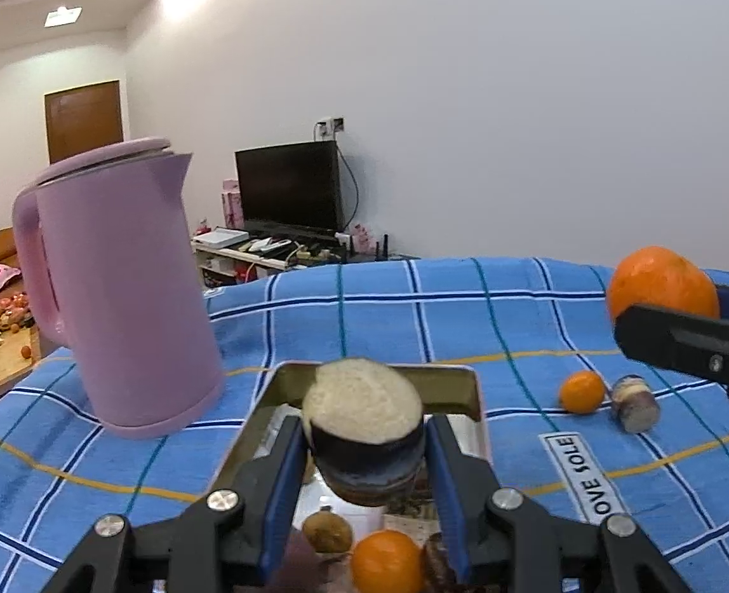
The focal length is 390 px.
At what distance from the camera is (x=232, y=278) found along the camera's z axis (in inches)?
86.05

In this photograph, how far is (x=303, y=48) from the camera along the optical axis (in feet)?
5.637

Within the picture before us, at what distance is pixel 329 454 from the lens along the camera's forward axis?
0.098 meters

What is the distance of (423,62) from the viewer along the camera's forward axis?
1.389 metres

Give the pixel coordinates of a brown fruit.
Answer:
(327, 532)

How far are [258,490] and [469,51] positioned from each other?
1.609 m

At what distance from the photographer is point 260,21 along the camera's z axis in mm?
1828

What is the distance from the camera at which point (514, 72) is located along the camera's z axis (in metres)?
1.191

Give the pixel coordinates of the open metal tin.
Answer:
(453, 389)

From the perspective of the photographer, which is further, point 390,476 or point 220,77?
point 220,77

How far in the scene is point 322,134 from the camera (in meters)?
1.803

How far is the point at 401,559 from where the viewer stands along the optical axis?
0.147 meters

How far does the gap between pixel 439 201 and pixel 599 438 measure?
1.437 metres

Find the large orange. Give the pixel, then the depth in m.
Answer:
[661,283], 0.099 m

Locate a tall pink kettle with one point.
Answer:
(118, 300)

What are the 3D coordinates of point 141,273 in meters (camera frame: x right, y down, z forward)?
(-0.159, -0.019, 0.244)

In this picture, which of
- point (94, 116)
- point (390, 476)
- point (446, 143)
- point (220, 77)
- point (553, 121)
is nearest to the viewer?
point (390, 476)

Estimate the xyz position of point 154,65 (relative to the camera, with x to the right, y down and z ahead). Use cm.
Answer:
(-188.3, -214.2, 268.7)

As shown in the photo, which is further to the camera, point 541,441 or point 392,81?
point 392,81

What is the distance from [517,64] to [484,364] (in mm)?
1321

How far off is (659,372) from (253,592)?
0.402 m

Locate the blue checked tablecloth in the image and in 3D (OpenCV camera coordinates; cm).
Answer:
(504, 325), at (14.5, 2.9, 38.3)
